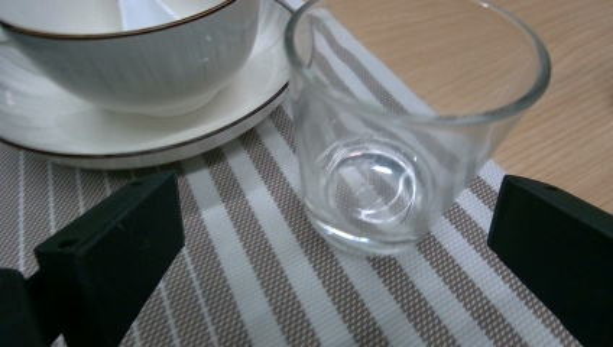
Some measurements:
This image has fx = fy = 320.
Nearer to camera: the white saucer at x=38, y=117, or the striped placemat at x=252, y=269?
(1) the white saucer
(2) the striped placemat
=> 2
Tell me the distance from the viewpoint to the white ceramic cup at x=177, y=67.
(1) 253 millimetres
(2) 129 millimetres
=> 2
